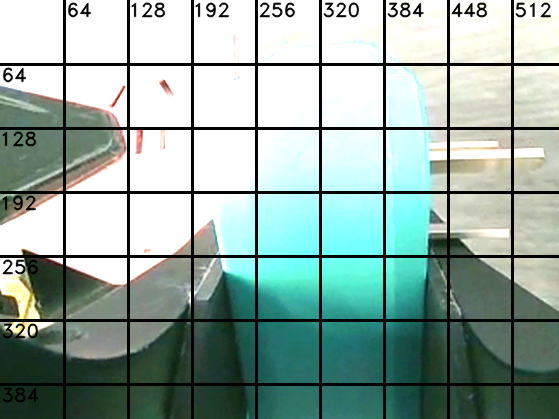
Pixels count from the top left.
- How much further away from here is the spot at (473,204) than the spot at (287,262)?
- About 15.0 cm.
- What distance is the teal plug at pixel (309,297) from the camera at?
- About 10.1 cm.
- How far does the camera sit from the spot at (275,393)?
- About 11.1 cm.
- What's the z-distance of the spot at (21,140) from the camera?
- About 17.1 cm.
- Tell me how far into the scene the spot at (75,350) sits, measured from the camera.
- About 7.2 cm.
